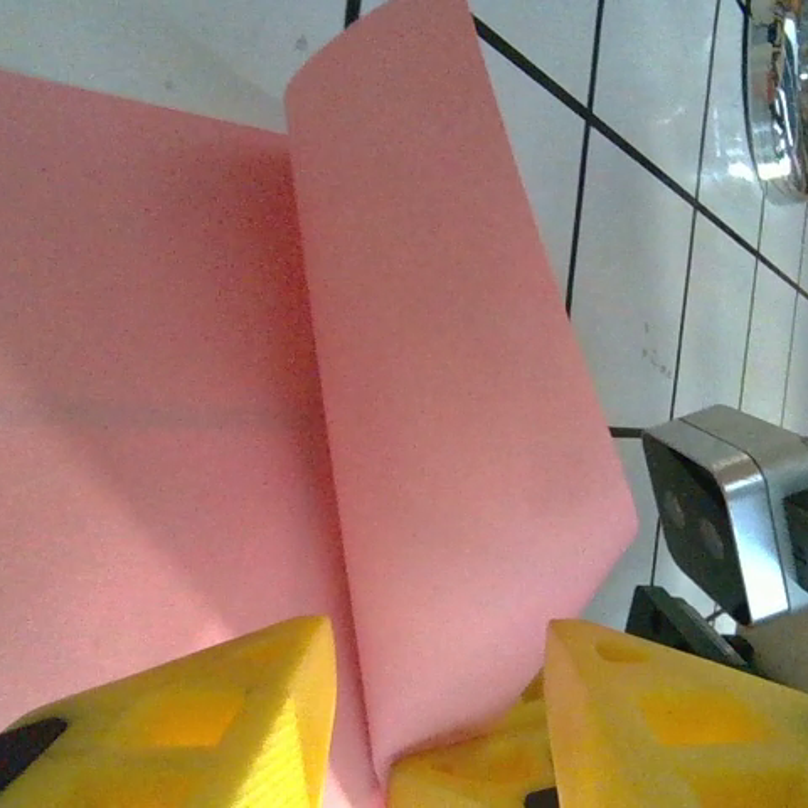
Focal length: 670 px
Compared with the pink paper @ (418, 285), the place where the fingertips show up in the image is lower.
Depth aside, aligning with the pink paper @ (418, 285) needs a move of 0.003 meters left and 0.042 meters up.
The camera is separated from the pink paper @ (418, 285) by 0.107 meters.
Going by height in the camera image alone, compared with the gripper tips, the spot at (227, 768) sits lower.
